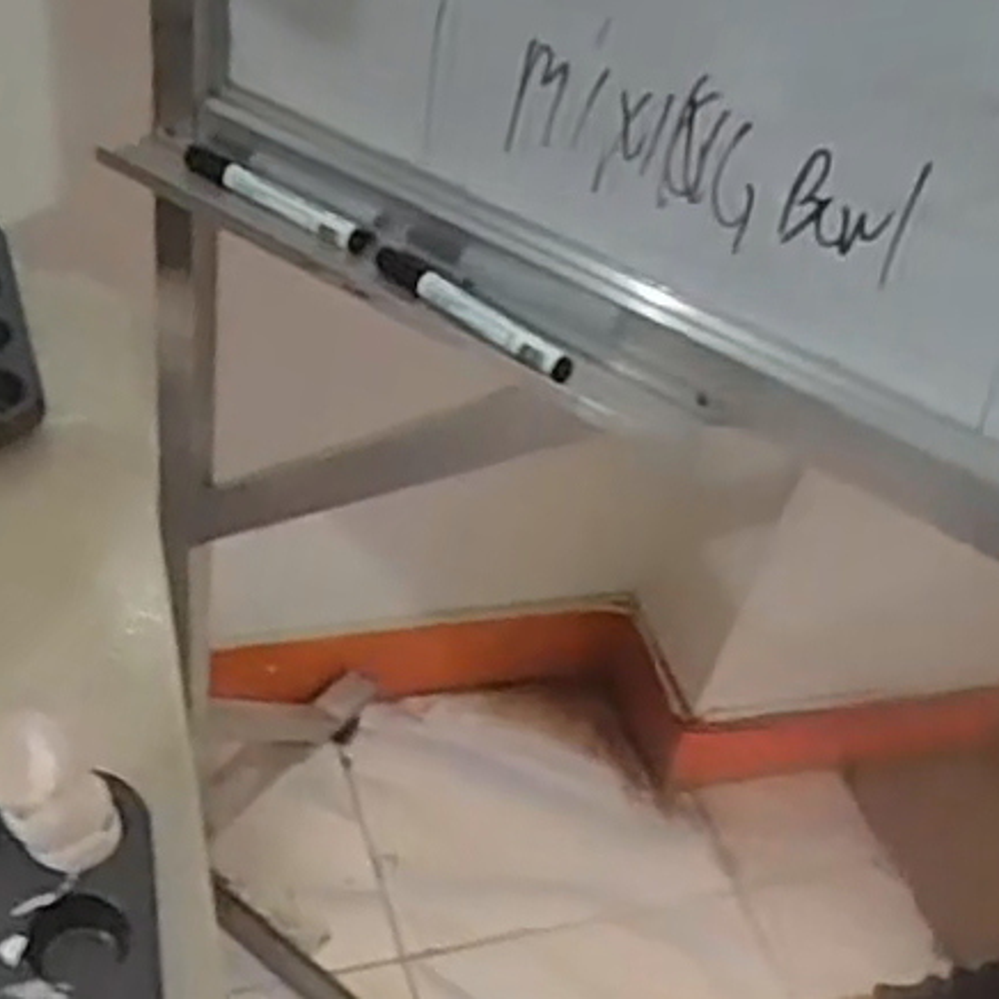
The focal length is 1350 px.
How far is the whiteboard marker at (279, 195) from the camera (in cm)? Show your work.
Edges: (184, 152), (372, 247)
Actual size across the view ~ 12.8 cm
Size in the image = sqrt((372 - 184)**2 + (247 - 152)**2) = 211 px
Distance = focal length * actual size / size in the image = 1350 * 12.8 / 211 = 81.9 cm
